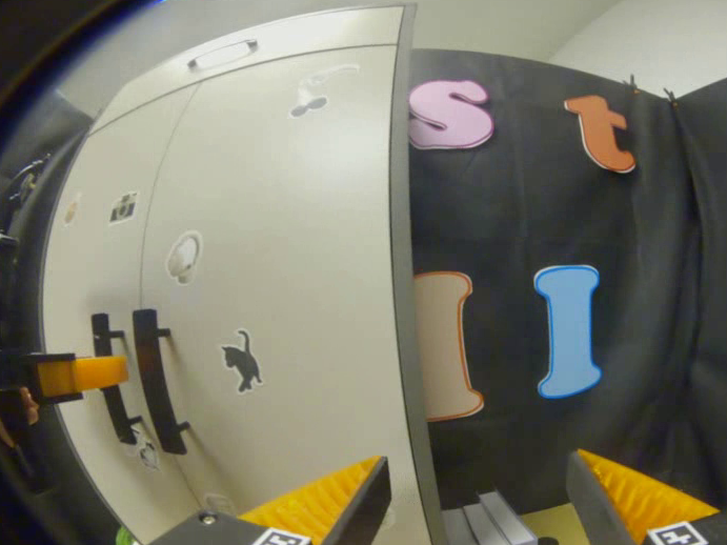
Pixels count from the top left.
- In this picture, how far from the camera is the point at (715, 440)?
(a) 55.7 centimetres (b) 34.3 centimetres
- b
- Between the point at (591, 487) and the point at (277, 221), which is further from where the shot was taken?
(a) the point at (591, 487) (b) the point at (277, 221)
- b
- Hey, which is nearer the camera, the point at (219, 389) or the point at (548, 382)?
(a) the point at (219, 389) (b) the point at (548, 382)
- a
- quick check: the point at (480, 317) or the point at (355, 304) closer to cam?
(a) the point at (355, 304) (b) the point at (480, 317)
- a
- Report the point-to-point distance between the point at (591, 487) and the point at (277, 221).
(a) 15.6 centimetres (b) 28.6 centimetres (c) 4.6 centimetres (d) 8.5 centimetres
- b
